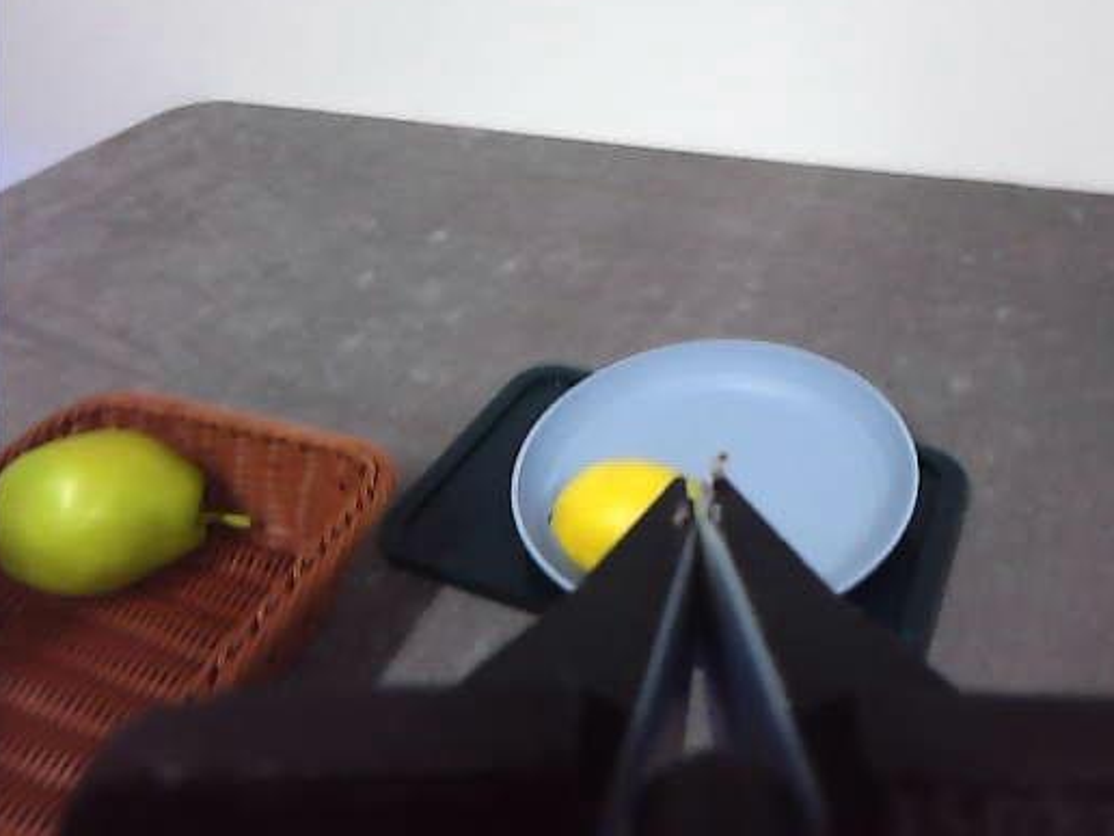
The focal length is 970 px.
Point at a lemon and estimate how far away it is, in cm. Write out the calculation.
Pixel: (612, 491)
Opposite edges: (562, 545), (639, 460)
Size in the image = sqrt((639 - 562)**2 + (545 - 460)**2) = 115 px
Physical size ~ 5.0 cm
Depth = focal length * physical size / size in the image = 970 * 5.0 / 115 = 42.2 cm
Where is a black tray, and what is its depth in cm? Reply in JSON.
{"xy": [450, 528], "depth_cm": 48.5}
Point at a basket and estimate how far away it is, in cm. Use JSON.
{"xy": [65, 653], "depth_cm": 42.4}
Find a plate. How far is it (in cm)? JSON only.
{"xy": [823, 456], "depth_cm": 50.2}
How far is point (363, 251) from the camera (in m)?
0.725
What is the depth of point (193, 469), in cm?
45.9
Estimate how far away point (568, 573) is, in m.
0.435
